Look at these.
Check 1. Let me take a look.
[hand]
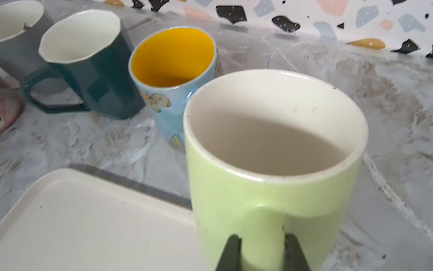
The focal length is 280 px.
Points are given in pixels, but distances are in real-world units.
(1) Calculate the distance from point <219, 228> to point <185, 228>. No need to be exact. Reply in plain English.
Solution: Just about 197 mm.
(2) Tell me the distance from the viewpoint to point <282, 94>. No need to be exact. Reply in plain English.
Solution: Around 153 mm.
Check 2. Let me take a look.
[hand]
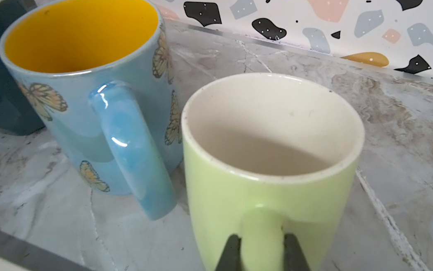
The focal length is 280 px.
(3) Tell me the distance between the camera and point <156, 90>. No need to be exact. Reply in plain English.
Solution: 175 mm or so.
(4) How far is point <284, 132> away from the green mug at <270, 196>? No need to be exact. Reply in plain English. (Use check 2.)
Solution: About 67 mm, straight-line.
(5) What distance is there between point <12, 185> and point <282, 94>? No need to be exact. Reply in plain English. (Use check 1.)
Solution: My estimate is 352 mm.
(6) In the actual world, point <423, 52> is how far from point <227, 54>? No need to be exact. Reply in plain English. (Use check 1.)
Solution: 306 mm
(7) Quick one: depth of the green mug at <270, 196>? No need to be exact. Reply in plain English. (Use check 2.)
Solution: I'd estimate 96 mm.
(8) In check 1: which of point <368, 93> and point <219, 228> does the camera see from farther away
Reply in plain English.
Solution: Point <368, 93> is farther.
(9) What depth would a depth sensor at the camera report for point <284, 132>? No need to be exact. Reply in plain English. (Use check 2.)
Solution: 157 mm.
